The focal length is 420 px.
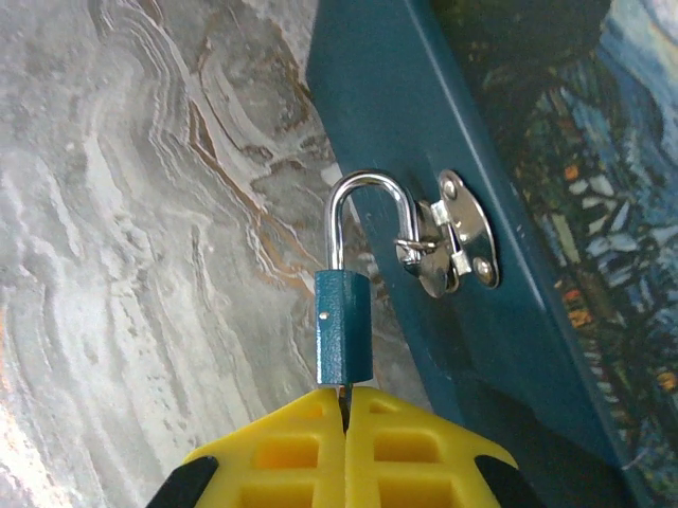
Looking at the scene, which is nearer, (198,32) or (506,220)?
(506,220)

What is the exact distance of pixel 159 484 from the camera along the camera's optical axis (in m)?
0.11

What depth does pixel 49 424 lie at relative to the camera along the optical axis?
0.360 ft

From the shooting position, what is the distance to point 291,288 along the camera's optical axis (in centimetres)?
13.0

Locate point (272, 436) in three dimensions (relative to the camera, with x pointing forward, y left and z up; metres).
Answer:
(0.071, 0.012, -0.032)

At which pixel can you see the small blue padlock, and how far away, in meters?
[343,326], 0.083 meters

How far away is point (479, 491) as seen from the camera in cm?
5.5

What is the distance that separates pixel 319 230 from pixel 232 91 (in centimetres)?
5.6

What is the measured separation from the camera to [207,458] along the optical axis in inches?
2.51

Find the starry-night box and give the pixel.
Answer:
(424, 127)

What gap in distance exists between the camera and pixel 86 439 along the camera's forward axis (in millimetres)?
111

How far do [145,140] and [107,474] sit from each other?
0.10 m

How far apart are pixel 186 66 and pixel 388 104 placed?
85 mm

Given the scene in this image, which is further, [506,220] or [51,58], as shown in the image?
[51,58]

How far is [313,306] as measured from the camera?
0.427 ft

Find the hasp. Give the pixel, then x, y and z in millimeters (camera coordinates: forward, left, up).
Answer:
(456, 246), at (79, -22, 1)

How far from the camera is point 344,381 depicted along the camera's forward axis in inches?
3.27

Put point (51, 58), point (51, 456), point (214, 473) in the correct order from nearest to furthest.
point (214, 473)
point (51, 456)
point (51, 58)

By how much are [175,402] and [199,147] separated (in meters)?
0.08

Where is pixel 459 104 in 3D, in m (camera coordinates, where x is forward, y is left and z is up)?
(0.066, -0.019, 0.024)

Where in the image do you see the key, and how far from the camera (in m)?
(342, 394), 0.087 m
